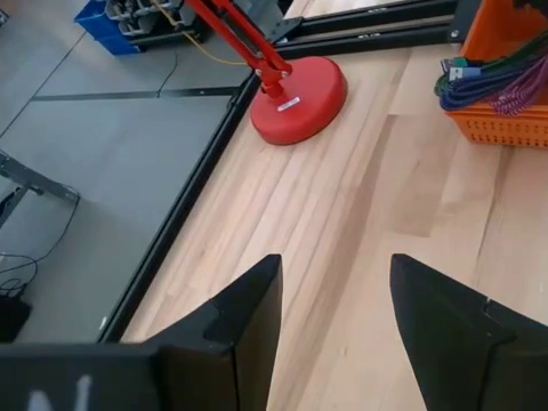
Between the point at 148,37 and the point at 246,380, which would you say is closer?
the point at 246,380

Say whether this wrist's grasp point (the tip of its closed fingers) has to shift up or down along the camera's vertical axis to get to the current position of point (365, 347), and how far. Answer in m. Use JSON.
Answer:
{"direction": "down", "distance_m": 0.109}

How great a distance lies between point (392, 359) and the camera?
0.311 meters

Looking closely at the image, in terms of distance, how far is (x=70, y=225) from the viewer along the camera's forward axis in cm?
254.6

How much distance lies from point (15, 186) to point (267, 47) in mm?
2891

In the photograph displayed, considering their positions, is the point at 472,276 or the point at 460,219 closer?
the point at 472,276

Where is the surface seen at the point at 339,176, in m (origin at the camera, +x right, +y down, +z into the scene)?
(0.080, -0.035, 0.442)

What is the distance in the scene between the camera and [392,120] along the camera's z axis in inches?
17.43

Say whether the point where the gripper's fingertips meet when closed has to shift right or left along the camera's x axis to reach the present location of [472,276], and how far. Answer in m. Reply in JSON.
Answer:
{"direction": "right", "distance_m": 0.154}

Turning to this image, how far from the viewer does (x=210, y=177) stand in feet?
1.875

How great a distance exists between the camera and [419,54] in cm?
47.5

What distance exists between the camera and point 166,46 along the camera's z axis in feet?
10.661

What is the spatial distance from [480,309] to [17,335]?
272.0 cm

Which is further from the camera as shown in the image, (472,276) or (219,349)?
(472,276)

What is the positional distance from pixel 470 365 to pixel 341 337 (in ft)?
0.981

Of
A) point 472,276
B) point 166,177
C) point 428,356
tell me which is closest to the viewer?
point 428,356

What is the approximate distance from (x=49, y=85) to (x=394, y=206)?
16.026 ft

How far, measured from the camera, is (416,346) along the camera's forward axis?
0.281 ft

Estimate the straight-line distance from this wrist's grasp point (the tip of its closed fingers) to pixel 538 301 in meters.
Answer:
0.258

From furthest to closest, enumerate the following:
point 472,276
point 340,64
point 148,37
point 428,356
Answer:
point 148,37 → point 340,64 → point 472,276 → point 428,356

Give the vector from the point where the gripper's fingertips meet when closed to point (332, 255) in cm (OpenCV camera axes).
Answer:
(4.4, 3.3, 28.5)

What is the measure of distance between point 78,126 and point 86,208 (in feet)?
3.662

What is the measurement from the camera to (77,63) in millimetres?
4184

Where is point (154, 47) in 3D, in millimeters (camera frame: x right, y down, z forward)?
(-1038, -1388, 3341)

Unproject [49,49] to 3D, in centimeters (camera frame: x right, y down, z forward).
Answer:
(-279.6, -195.3, 486.7)

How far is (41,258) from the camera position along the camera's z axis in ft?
8.290

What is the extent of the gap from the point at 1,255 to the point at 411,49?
3.153m
